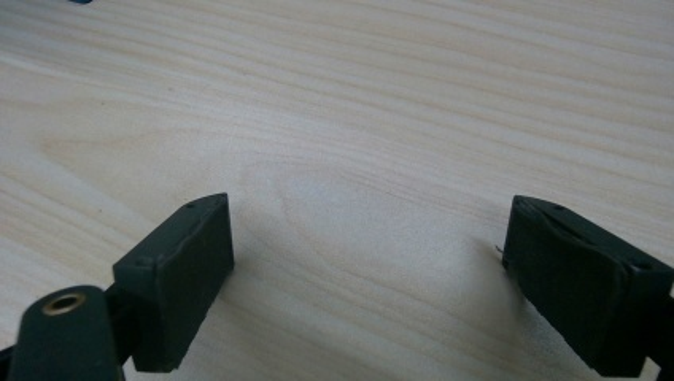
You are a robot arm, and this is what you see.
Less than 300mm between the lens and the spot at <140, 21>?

yes

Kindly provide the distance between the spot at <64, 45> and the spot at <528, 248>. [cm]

19.4cm

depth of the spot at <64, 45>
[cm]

15.0cm

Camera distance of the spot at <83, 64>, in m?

0.144m

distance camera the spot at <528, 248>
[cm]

8.0cm

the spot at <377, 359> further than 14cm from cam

no

